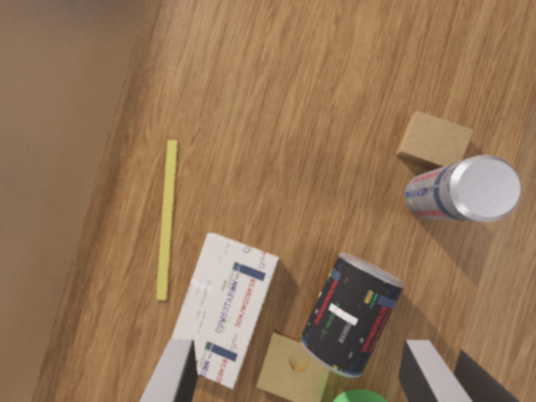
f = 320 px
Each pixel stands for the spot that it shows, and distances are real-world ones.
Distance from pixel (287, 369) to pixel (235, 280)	12.4 cm
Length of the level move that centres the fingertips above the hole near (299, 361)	12.3 cm
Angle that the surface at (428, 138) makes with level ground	0 degrees
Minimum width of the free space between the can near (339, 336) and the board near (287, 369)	0.6 cm
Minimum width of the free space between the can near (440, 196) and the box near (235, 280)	16.5 cm
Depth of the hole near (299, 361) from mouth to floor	0.7 cm
